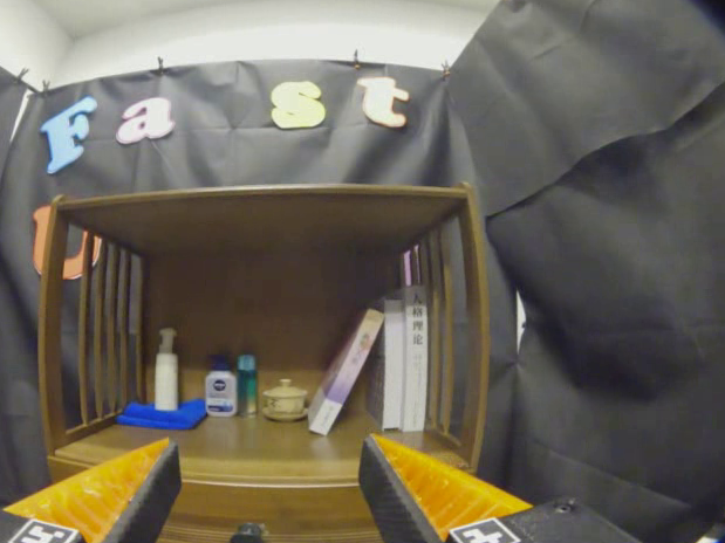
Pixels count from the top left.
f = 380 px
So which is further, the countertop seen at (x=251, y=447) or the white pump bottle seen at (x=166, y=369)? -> white pump bottle
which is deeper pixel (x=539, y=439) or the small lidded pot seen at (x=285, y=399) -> pixel (x=539, y=439)
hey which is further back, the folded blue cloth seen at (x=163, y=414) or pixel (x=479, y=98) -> pixel (x=479, y=98)
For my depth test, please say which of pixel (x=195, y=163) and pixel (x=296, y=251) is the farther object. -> pixel (x=195, y=163)
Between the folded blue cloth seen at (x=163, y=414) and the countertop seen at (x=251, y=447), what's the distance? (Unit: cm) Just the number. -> 18.0
